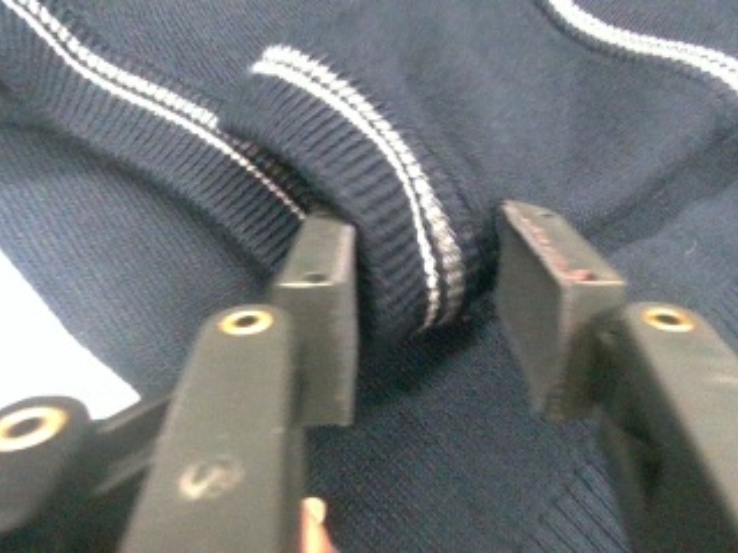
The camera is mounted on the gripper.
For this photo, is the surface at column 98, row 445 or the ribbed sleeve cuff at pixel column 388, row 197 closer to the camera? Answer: the surface at column 98, row 445
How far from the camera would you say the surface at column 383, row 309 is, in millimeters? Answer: around 101 millimeters
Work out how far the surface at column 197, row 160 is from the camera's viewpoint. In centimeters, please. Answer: around 11.2 centimeters
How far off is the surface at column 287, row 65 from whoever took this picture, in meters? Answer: around 0.111 meters
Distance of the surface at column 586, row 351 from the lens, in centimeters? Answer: around 7.8 centimeters
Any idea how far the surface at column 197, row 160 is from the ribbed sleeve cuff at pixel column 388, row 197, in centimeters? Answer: around 4.3 centimeters
